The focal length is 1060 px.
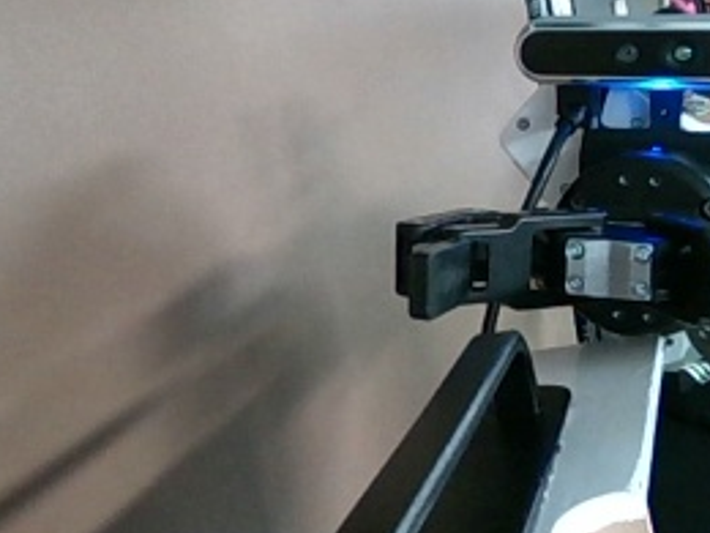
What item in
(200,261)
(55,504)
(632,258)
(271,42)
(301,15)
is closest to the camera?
(55,504)

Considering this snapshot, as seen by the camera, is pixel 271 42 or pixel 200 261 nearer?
pixel 200 261

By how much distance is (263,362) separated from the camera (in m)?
0.499

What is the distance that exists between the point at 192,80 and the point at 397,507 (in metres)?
0.298

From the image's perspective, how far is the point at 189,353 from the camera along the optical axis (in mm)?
434

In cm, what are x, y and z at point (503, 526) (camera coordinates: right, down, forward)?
(3.5, 6.1, 24.8)

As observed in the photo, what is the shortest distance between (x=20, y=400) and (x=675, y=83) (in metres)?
0.254

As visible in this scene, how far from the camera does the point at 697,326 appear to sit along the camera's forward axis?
1.271 feet

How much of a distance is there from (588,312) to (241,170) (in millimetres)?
186

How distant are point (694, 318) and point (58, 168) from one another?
0.229 m

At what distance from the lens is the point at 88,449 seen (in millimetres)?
360

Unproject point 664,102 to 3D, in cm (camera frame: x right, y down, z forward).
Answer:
(11.7, -6.2, 39.7)

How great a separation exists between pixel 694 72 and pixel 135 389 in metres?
0.236

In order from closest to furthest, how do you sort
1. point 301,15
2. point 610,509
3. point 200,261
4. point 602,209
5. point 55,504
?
point 610,509 → point 55,504 → point 602,209 → point 200,261 → point 301,15

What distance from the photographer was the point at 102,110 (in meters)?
0.393

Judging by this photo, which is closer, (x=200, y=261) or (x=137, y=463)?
(x=137, y=463)

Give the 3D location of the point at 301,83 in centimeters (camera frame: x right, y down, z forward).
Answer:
(-2.9, -10.2, 59.0)

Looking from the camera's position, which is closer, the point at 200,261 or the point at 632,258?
the point at 632,258

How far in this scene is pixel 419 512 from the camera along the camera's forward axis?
0.688ft

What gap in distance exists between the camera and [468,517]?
0.812 ft

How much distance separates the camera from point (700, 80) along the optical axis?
0.381m

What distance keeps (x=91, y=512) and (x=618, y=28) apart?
25.9 cm

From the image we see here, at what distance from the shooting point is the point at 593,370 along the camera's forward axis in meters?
0.368
